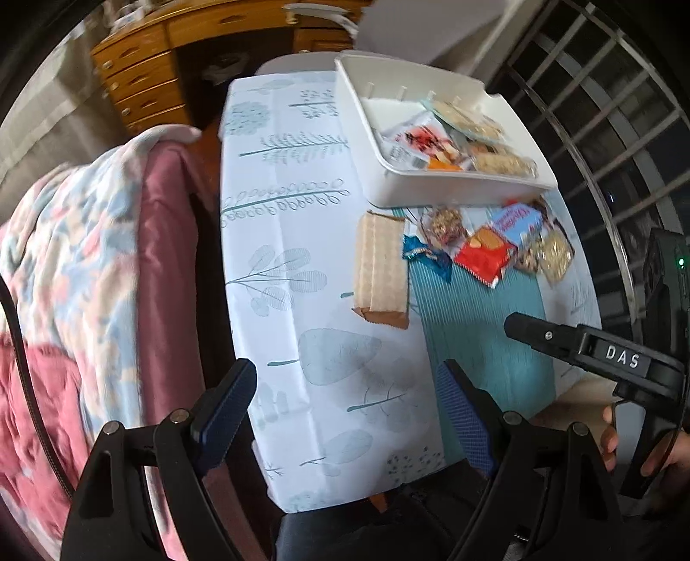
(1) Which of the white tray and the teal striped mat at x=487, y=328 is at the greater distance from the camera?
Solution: the teal striped mat
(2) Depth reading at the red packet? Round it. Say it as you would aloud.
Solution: twenty-eight centimetres
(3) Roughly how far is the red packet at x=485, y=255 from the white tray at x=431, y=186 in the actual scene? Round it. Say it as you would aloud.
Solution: ten centimetres
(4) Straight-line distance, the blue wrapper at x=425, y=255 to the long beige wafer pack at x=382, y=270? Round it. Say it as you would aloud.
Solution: six centimetres
